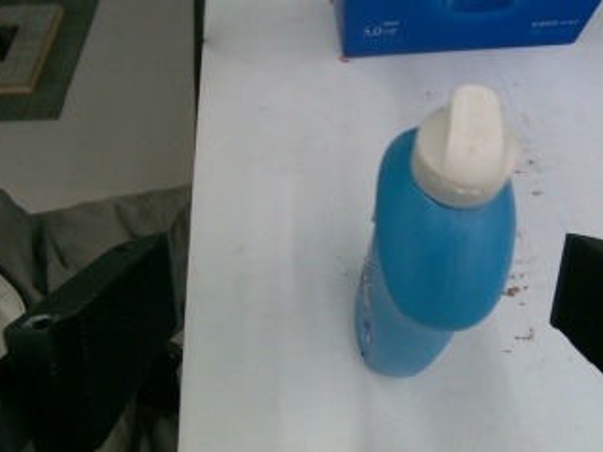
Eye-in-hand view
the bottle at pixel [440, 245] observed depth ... 5.3 inches
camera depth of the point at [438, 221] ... 5.2 inches
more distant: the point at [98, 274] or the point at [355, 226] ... the point at [355, 226]
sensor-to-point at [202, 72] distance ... 16.6 inches
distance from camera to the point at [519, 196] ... 13.0 inches
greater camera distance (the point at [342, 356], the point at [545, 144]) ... the point at [545, 144]
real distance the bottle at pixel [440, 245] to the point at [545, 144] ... 11.5 inches
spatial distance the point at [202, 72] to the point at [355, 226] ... 9.1 inches
